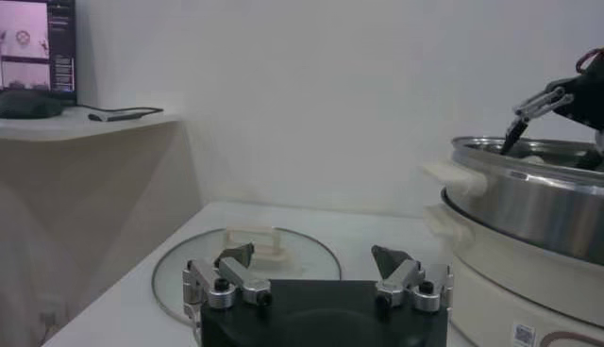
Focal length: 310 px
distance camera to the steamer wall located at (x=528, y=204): 274 mm
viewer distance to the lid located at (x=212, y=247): 530 mm
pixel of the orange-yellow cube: orange-yellow cube not found
